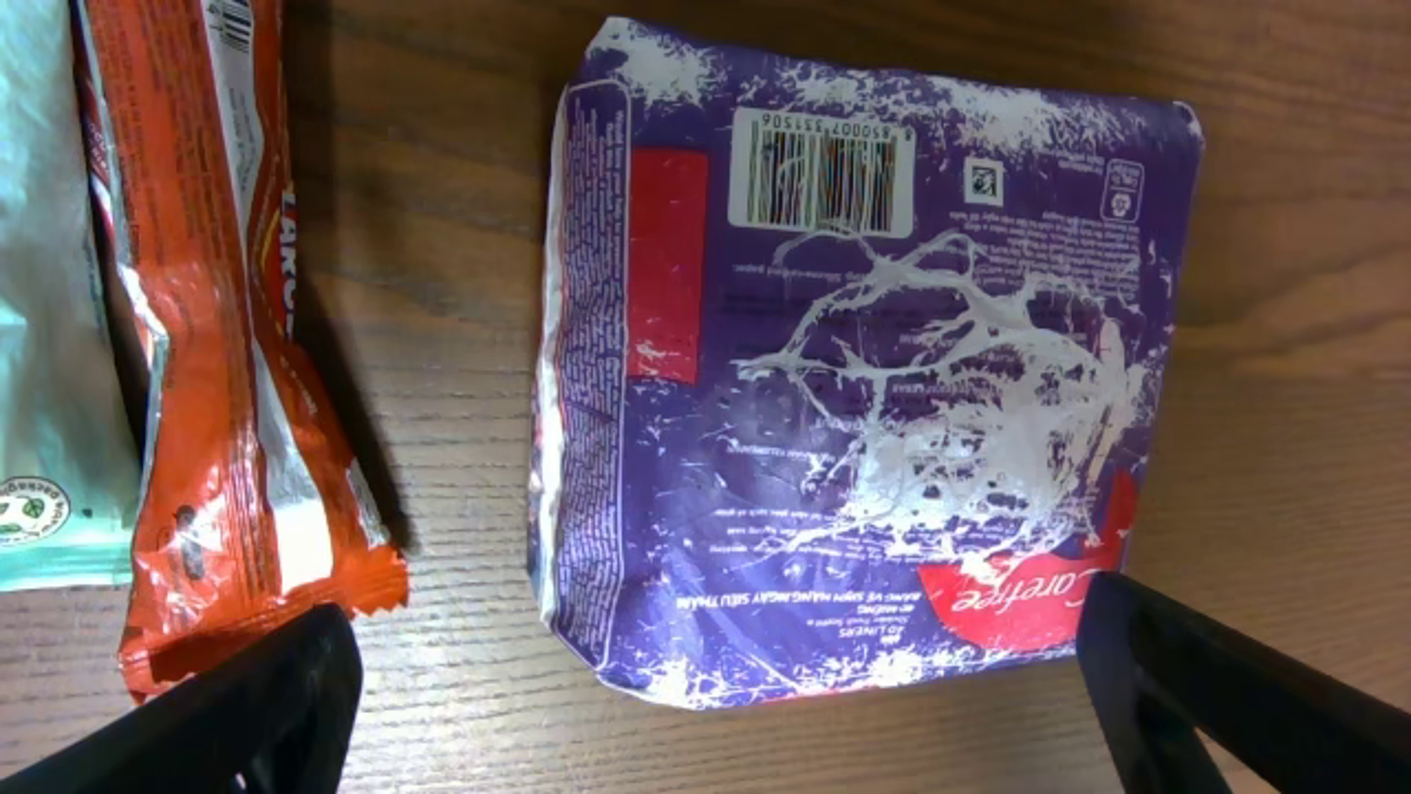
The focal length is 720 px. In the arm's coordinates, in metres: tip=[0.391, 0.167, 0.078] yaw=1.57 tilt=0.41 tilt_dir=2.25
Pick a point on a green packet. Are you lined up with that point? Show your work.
Green packet: at (71, 473)
Where the gripper would land: (638, 559)
Gap right in the picture ≈ -0.091 m
Gap up in the picture ≈ 0.018 m
Picture right, in the arm's axes = (cos(yaw), sin(yaw)) = (cos(1.57), sin(1.57)) = (0.001, 1.000)
Picture up, in the arm's axes = (-sin(yaw), cos(yaw)) = (-1.000, 0.001)
Move = gap right × picture right + gap up × picture up = -0.091 × (0.001, 1.000) + 0.018 × (-1.000, 0.001) = (-0.018, -0.091) m
Target = tip + move = (0.391, 0.167) + (-0.018, -0.091) = (0.373, 0.076) m
Length of the move = √((-0.018)² + (-0.091)²) = 0.093 m
Lined up (within 0.02 m)? 0.093 ≥ 0.02, so no
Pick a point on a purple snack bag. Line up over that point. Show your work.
Purple snack bag: at (865, 250)
Where the gripper would land: (638, 559)
Gap right in the picture ≈ 0.038 m
Gap up in the picture ≈ 0.054 m
Picture right, in the arm's axes = (cos(yaw), sin(yaw)) = (cos(1.57), sin(1.57)) = (0.001, 1.000)
Picture up, in the arm's axes = (-sin(yaw), cos(yaw)) = (-1.000, 0.001)
Move = gap right × picture right + gap up × picture up = 0.038 × (0.001, 1.000) + 0.054 × (-1.000, 0.001) = (-0.054, 0.038) m
Target = tip + move = (0.391, 0.167) + (-0.054, 0.038) = (0.337, 0.205) m
Length of the move = √((-0.054)² + 0.038²) = 0.066 m
Lined up already (within 0.02 m)? 0.066 ≥ 0.02, so no
